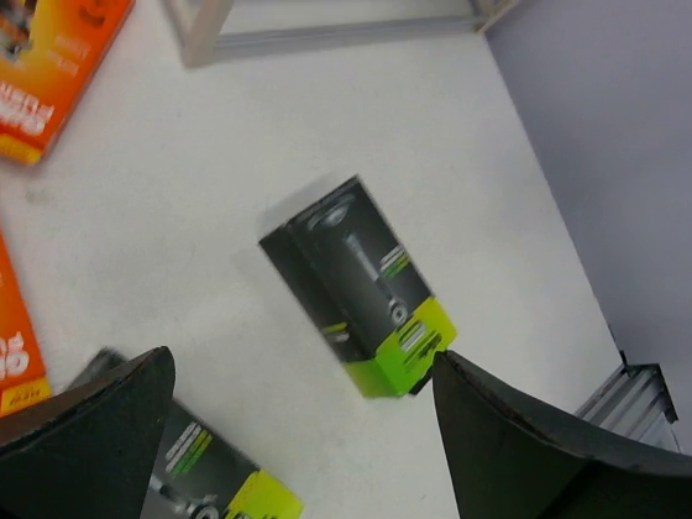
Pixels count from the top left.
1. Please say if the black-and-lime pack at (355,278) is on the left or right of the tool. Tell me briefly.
Hmm, right.
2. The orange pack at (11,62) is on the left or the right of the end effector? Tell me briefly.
The orange pack at (11,62)? left.
